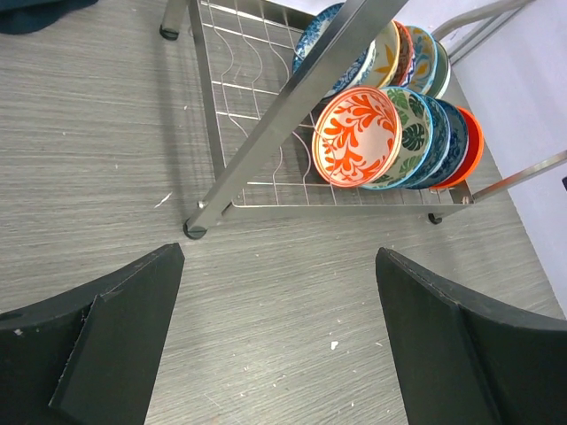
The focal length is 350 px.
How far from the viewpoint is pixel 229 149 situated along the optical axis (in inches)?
16.34

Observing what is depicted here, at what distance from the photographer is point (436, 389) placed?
0.092m

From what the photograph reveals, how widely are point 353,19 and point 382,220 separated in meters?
0.377

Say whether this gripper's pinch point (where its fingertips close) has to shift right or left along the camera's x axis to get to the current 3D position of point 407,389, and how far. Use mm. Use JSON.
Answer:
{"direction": "right", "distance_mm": 43}

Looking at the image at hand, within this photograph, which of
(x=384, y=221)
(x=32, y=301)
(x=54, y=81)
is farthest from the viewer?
(x=384, y=221)

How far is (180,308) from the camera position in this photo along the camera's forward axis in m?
0.322

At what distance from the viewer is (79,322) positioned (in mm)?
74

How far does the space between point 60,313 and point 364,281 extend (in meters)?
0.397

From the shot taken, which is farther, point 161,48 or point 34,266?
point 161,48

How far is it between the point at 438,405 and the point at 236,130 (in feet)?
1.266

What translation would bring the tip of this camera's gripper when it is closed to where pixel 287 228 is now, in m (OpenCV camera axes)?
(0.007, 0.000, 0.262)

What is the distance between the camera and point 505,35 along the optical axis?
738mm

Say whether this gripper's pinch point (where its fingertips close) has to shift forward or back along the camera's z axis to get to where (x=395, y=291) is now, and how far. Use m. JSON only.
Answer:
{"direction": "back", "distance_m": 0.025}

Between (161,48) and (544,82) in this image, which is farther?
(544,82)

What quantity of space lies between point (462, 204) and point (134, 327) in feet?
1.613

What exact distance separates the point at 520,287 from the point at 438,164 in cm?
34.9

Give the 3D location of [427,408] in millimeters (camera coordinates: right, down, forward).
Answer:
(41, 55, 98)

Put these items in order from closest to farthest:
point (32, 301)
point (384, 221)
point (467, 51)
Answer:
1. point (32, 301)
2. point (384, 221)
3. point (467, 51)

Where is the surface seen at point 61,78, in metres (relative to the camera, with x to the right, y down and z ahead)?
(-0.227, -0.139, 0.350)

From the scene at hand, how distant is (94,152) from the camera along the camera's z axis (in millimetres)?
338

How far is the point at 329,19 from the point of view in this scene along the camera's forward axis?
0.441 metres

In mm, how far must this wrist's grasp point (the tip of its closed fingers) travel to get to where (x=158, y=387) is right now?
218

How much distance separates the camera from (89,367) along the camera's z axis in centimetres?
7.8

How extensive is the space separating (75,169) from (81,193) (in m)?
0.025

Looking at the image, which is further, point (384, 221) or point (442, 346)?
point (384, 221)

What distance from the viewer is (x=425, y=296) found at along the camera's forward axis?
0.324 ft

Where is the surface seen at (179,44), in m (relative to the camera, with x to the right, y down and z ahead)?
(-0.133, -0.216, 0.438)
